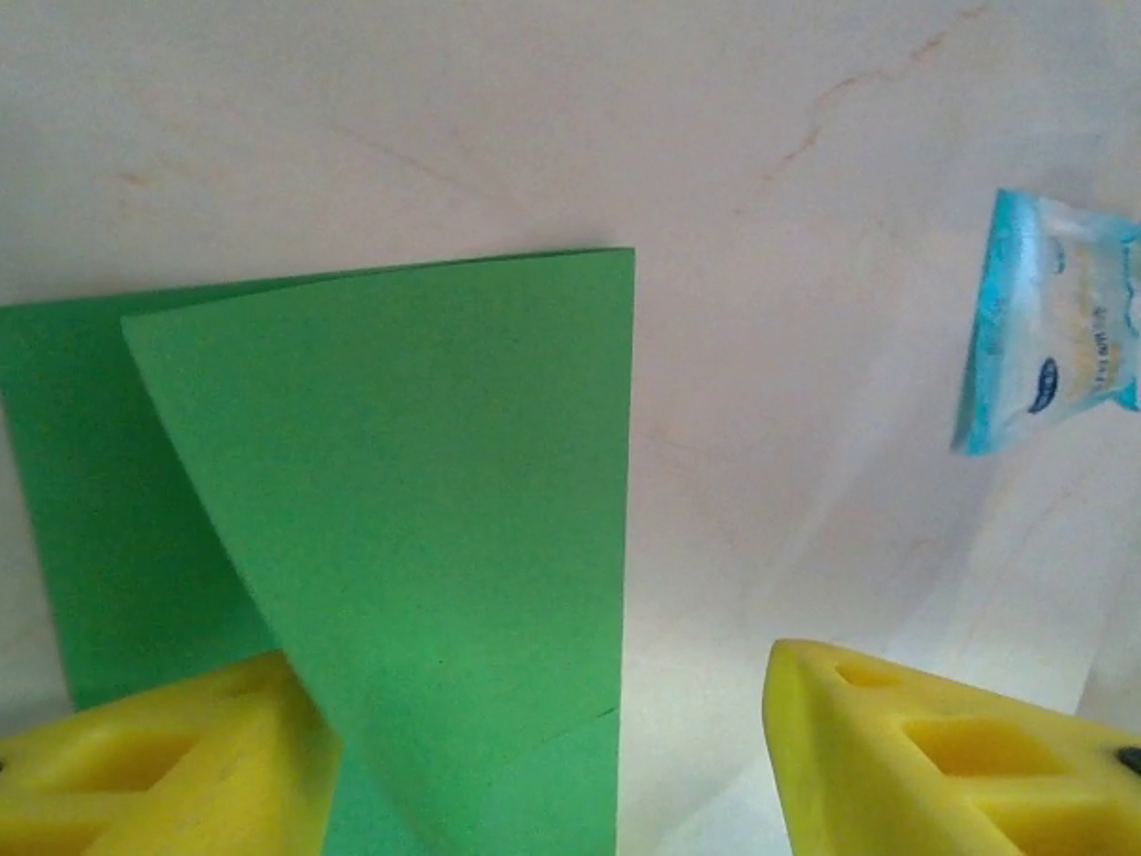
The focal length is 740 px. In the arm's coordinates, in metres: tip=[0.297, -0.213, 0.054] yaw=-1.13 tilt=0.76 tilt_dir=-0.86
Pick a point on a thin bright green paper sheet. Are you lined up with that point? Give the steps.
Thin bright green paper sheet: at (400, 442)
Where the gripper would land if lowered vertically: (414, 587)
Error right in the image ≈ -0.001 m
Error up in the image ≈ 0.025 m
Image right, in the arm's axes = (cos(yaw), sin(yaw)) = (cos(-1.13), sin(-1.13)) = (0.427, -0.904)
Image up, in the arm's axes = (-sin(yaw), cos(yaw)) = (0.904, 0.427)
Move = error right × image right + error up × image up = -0.001 × (0.427, -0.904) + 0.025 × (0.904, 0.427) = (0.022, 0.012) m
Goal = tip + move = (0.297, -0.213) + (0.022, 0.012) = (0.319, -0.201) m
Length of the move = √(0.022² + 0.012²) = 0.025 m
Lined up (within 0.02 m)? 0.025 ≥ 0.02, so no
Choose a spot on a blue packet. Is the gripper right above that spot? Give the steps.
Blue packet: at (1055, 350)
Where the gripper would land if lowered vertically: (414, 587)
Error right in the image ≈ 0.278 m
Error up in the image ≈ 0.003 m
Image right, in the arm's axes = (cos(yaw), sin(yaw)) = (cos(-1.13), sin(-1.13)) = (0.427, -0.904)
Image up, in the arm's axes = (-sin(yaw), cos(yaw)) = (0.904, 0.427)
Move = error right × image right + error up × image up = 0.278 × (0.427, -0.904) + 0.003 × (0.904, 0.427) = (0.121, -0.250) m
Goal = tip + move = (0.297, -0.213) + (0.121, -0.250) = (0.418, -0.463) m
Length of the move = √(0.121² + (-0.250)²) = 0.278 m
Lined up (within 0.02 m)? 0.278 ≥ 0.02, so no
